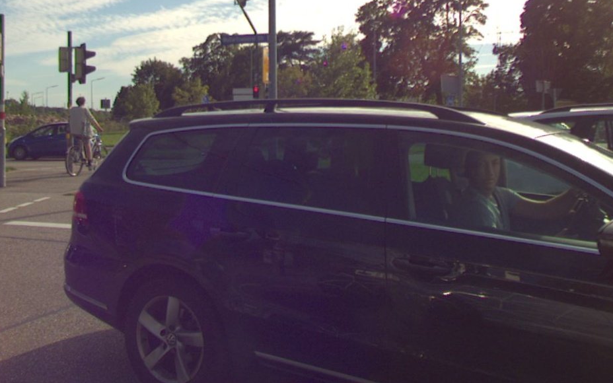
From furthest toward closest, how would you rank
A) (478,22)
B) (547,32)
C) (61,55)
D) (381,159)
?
(478,22) → (547,32) → (61,55) → (381,159)

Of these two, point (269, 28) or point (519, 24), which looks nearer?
point (269, 28)

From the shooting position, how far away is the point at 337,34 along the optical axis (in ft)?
127

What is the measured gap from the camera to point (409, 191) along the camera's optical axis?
407 centimetres

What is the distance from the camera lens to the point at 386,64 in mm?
75903

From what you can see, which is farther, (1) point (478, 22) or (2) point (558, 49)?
(1) point (478, 22)

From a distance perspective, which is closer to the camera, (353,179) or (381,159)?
(381,159)

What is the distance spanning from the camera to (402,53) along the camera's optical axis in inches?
2929

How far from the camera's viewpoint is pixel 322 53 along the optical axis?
129 feet

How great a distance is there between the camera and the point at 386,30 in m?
76.0

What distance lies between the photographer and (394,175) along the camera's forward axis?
295 cm

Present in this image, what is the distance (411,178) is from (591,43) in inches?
2409

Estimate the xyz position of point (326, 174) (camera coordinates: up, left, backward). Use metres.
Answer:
(0.11, -0.13, -4.56)

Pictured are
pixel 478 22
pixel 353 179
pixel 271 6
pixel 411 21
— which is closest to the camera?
pixel 353 179

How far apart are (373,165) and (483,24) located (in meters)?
80.8

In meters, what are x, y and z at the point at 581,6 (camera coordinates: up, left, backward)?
(15.84, -24.04, -59.20)

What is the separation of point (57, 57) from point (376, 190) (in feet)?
44.9

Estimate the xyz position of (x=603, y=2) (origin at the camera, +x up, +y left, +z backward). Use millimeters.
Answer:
(15899, -25509, -58326)

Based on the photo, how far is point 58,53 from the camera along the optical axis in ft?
51.4

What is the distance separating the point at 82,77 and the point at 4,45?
9.74 feet

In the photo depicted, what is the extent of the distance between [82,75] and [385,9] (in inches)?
2528

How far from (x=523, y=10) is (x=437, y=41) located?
1008cm

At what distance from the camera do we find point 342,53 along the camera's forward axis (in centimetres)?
3898
